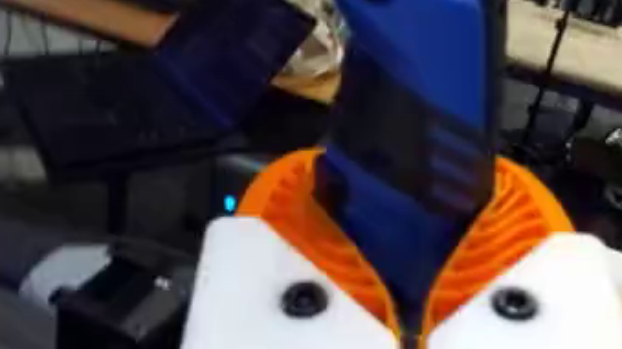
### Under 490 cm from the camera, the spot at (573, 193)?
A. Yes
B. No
A

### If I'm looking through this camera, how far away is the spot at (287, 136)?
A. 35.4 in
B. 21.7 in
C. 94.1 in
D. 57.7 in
D

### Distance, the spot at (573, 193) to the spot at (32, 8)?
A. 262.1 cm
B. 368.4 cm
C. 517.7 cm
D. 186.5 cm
D

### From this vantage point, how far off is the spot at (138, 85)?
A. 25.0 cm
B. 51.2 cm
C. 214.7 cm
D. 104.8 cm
D

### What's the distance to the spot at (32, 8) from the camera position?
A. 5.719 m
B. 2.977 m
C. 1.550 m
C

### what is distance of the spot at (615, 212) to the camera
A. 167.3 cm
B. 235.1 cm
B

